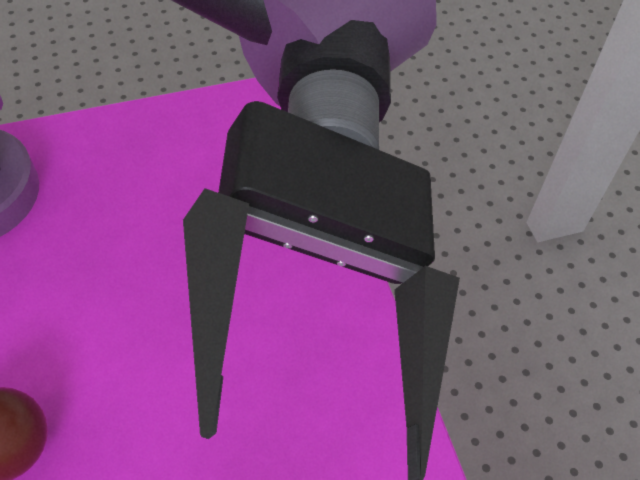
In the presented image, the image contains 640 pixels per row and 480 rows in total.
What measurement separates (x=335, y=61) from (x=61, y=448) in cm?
35.3

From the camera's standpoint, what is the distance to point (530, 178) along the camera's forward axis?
63.65 inches

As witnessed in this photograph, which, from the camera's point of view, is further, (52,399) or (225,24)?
(52,399)

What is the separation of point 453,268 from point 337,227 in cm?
112.5

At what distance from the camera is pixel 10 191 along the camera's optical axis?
64.3cm

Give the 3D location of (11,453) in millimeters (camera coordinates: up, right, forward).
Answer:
(-145, -209, 496)

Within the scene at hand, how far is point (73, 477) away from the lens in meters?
0.54

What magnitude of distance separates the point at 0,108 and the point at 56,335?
0.19m

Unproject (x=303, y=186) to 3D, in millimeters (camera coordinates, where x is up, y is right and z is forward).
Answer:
(28, -9, 380)

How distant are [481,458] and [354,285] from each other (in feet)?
2.46

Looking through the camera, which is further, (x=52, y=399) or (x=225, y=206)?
(x=52, y=399)

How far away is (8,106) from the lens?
1705 mm

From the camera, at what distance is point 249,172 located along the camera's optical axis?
368 millimetres

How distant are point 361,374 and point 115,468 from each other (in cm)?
20.1

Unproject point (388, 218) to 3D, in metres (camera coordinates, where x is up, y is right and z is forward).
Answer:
(0.012, 0.038, 0.400)

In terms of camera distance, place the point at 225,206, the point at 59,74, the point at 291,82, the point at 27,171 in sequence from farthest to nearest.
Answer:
1. the point at 59,74
2. the point at 27,171
3. the point at 291,82
4. the point at 225,206

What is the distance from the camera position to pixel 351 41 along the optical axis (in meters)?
0.44

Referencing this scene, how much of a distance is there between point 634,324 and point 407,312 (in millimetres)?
1163

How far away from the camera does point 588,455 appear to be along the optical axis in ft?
4.16

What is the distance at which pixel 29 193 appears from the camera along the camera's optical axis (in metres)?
0.66

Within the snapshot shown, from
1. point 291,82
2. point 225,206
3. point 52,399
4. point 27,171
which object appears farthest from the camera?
point 27,171

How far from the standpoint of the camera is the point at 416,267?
1.347 ft
